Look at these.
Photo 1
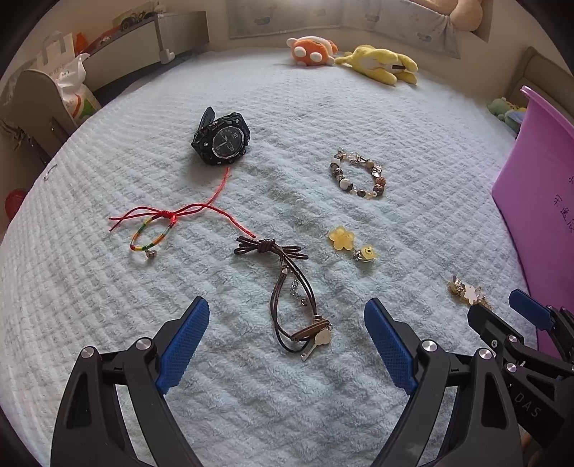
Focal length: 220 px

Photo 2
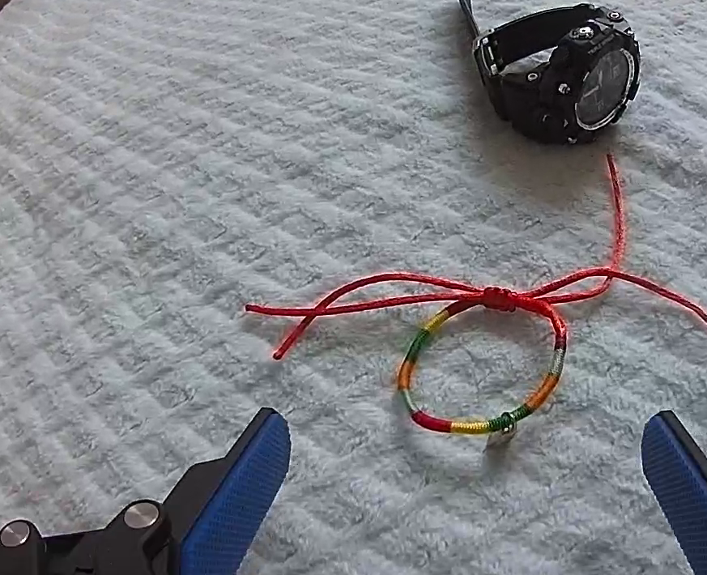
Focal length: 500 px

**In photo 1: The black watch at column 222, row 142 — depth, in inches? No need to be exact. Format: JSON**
{"result_in": 8}

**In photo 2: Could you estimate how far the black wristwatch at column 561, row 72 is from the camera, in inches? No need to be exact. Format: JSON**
{"result_in": 6}

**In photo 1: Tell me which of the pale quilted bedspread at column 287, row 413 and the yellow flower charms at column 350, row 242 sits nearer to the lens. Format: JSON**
{"result": "pale quilted bedspread"}

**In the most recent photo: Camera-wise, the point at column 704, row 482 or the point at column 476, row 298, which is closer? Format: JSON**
{"result": "point at column 704, row 482"}

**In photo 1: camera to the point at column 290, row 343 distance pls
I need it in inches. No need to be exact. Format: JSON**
{"result_in": 5}

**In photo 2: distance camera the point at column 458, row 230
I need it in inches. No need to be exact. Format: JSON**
{"result_in": 7}

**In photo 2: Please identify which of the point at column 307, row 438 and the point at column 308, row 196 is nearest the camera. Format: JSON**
{"result": "point at column 307, row 438"}

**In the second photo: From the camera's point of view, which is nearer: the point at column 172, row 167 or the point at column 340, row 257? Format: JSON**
{"result": "point at column 340, row 257"}

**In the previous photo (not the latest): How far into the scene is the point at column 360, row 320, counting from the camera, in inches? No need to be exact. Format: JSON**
{"result_in": 5}

